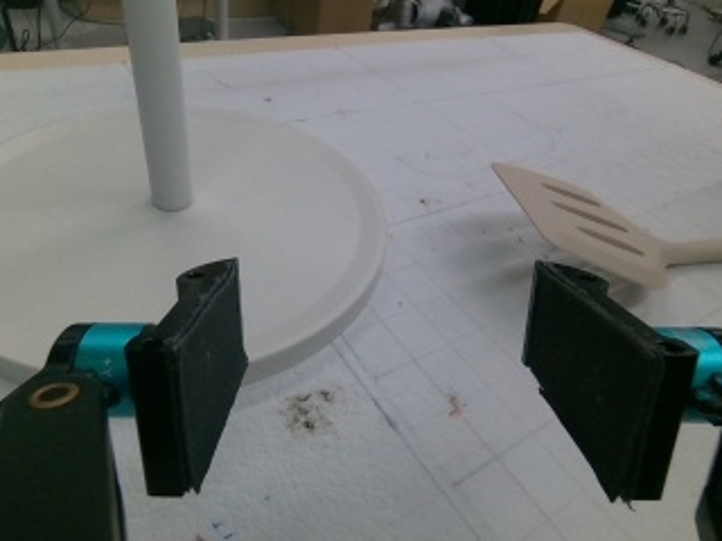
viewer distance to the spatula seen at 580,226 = 0.234 meters
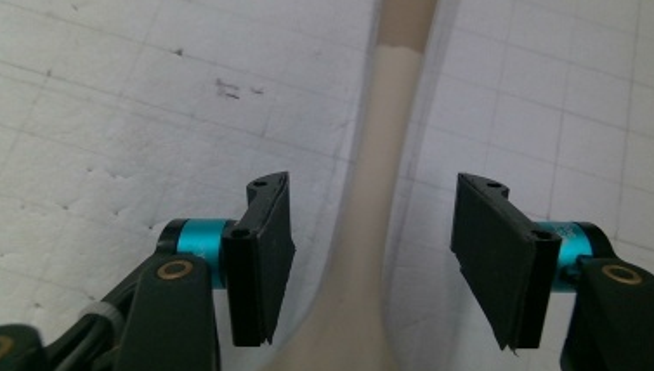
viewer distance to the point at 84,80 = 0.122 meters
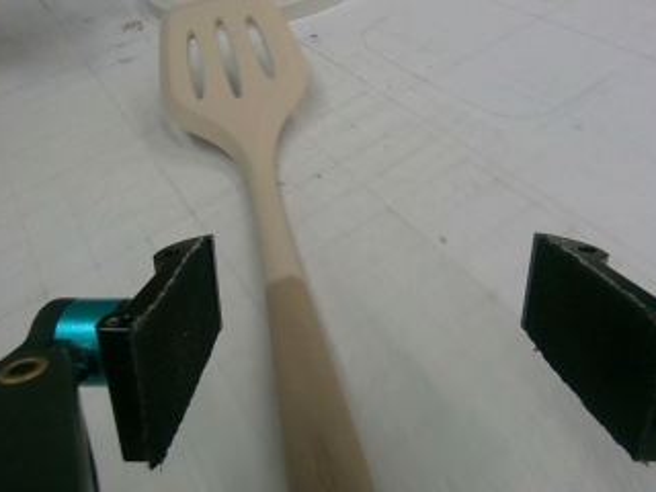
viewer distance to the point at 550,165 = 0.202 meters
